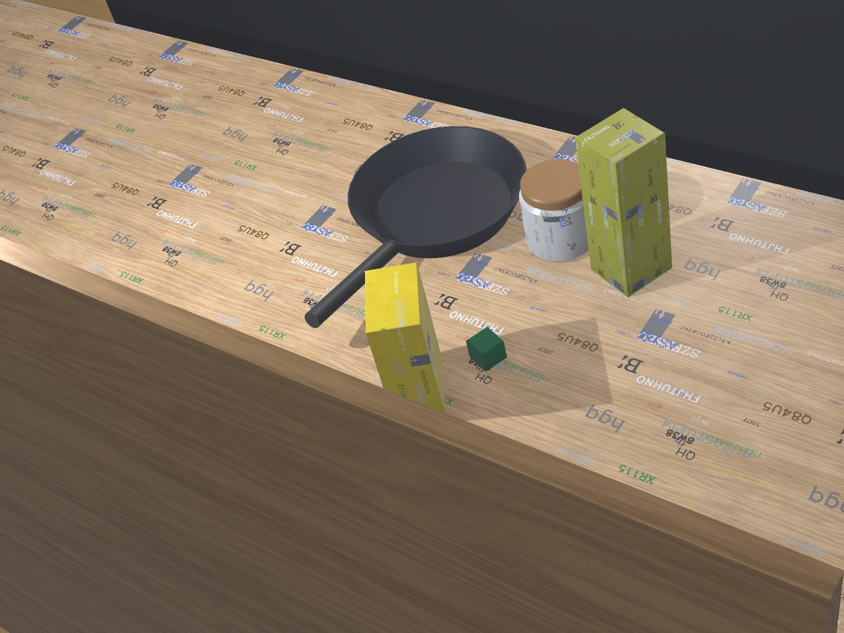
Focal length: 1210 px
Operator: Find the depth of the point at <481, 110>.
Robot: roughly 212 cm
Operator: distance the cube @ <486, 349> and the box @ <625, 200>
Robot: roughly 23 cm
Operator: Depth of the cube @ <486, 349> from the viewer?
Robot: roughly 139 cm
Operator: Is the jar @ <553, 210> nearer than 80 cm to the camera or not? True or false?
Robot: false
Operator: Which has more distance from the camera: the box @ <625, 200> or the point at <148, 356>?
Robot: the box @ <625, 200>
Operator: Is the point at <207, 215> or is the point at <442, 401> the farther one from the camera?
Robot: the point at <207, 215>
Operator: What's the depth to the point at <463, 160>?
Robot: roughly 167 cm
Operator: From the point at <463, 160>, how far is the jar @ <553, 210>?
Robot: roughly 26 cm
